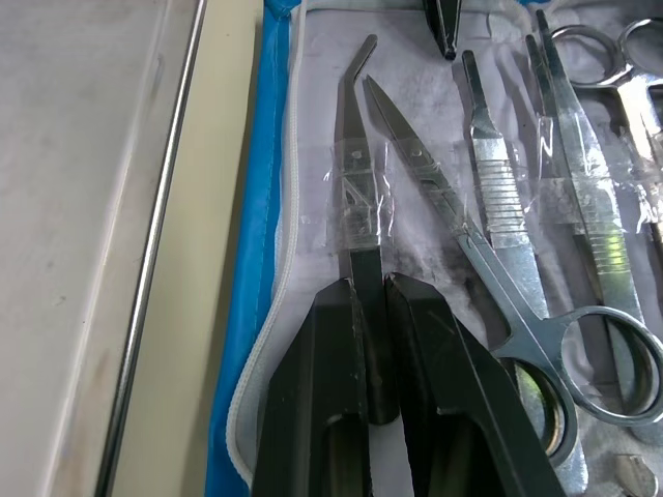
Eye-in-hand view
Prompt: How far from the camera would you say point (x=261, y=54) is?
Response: 14 centimeters

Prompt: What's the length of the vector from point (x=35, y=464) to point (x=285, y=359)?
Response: 8 centimeters

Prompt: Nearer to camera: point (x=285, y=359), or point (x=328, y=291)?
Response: Point (x=285, y=359)

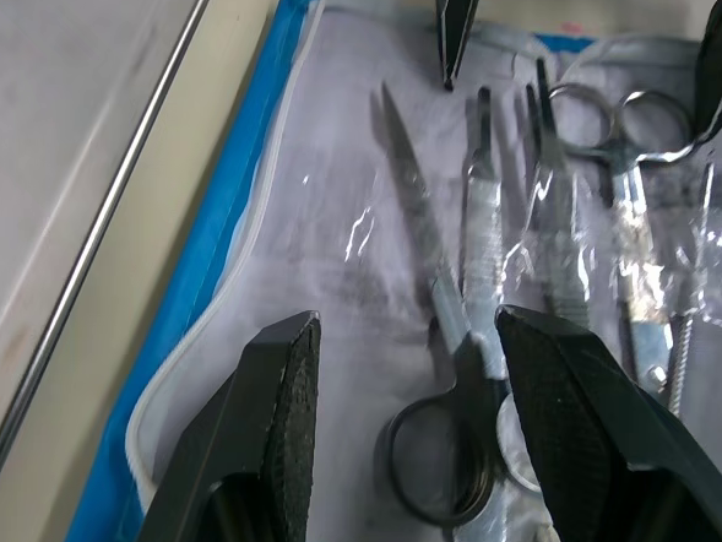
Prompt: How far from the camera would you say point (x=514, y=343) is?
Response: 9 centimeters

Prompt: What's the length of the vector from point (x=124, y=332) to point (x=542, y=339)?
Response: 9 centimeters

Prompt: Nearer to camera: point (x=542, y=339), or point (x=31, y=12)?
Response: Point (x=542, y=339)

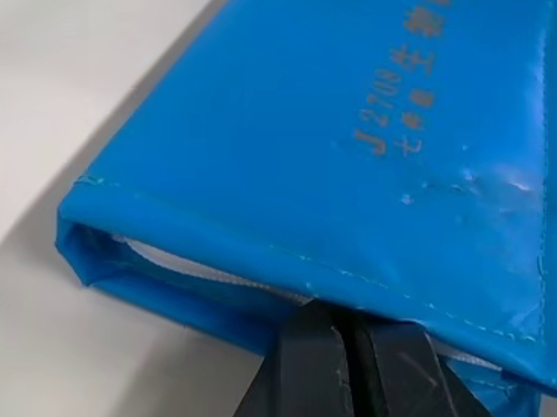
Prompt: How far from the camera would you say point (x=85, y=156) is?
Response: 12 centimeters

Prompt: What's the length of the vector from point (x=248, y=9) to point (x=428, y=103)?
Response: 5 centimeters

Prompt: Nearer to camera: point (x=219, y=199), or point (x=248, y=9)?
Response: Point (x=219, y=199)

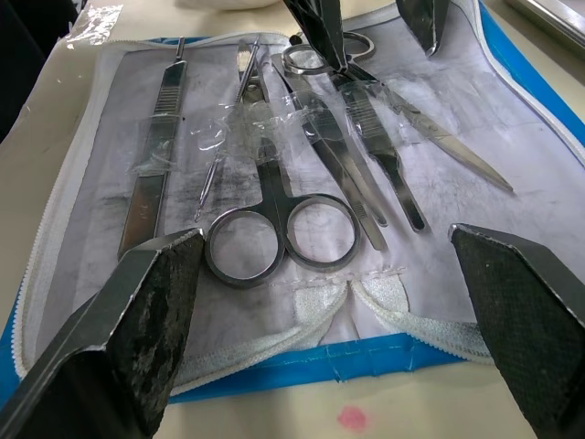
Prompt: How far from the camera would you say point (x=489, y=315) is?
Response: 8 centimeters

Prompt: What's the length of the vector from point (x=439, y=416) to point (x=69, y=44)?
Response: 23 centimeters

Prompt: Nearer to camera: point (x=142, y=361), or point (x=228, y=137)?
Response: Point (x=142, y=361)

